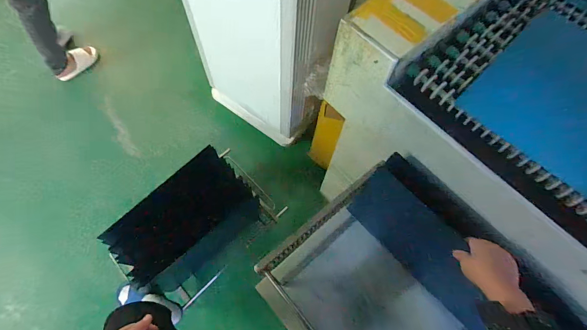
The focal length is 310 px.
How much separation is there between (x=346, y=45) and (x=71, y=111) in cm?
201.8

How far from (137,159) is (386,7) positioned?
151.0 cm

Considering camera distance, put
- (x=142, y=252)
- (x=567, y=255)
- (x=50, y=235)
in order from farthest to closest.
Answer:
(x=50, y=235), (x=142, y=252), (x=567, y=255)

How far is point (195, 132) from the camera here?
1841mm

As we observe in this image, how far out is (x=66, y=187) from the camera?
1490 mm

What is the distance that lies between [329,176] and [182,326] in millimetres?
885

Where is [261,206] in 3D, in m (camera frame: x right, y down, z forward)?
(-0.136, 0.171, 1.287)

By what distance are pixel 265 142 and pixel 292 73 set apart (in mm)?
703

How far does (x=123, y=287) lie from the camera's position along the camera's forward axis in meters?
1.139

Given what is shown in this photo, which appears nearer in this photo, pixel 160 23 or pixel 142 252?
pixel 142 252

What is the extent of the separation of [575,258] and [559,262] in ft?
0.136

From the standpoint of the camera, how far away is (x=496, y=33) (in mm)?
747

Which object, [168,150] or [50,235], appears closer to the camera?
[50,235]

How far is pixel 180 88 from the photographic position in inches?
78.25

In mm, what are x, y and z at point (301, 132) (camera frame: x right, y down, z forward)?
(43, -184, 1718)

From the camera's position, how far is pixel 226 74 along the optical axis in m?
1.570

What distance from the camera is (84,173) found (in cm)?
155.6

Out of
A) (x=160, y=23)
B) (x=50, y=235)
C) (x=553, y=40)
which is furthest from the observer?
(x=160, y=23)

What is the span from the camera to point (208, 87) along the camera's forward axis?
1934 mm

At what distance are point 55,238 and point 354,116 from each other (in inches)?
57.25

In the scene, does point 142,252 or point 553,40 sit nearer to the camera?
point 553,40

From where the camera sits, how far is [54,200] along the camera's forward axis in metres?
1.427

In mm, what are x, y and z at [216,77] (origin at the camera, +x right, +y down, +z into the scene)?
(-416, -475, 1624)
